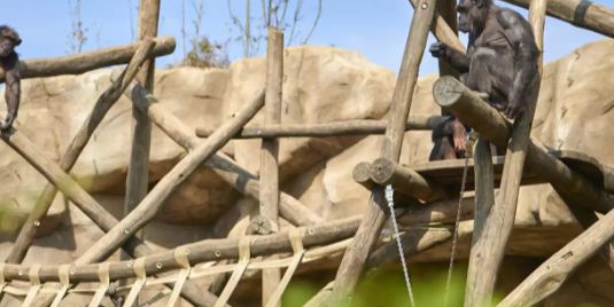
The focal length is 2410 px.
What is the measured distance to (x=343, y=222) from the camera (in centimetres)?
1523

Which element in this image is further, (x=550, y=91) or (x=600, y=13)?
(x=550, y=91)

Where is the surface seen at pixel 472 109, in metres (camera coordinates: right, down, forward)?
(0.87, -0.23, 12.78)

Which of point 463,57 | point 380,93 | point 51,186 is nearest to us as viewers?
point 463,57

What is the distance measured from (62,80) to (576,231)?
8639 mm

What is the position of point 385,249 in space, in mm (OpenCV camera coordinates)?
(502, 617, 15521)

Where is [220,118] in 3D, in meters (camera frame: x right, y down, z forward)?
(-0.97, -0.40, 27.19)

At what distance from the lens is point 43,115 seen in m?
27.1

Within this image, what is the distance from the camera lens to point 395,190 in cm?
1497

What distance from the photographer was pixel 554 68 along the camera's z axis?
23004 mm

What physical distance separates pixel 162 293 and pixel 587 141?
16.4ft

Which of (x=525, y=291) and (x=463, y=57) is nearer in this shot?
(x=525, y=291)

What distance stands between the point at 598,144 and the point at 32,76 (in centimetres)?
498

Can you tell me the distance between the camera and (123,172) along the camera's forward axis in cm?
2637

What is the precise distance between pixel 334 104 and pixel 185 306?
2.72m

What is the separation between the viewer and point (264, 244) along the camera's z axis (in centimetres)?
1592

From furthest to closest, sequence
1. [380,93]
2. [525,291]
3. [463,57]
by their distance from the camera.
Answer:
[380,93] > [463,57] > [525,291]

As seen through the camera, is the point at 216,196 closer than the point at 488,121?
No

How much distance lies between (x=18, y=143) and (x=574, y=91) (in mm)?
5169

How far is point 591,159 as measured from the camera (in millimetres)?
15312

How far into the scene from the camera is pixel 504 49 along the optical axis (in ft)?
51.2

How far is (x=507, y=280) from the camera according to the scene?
23.2 meters

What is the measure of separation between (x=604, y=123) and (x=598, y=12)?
19.6 feet
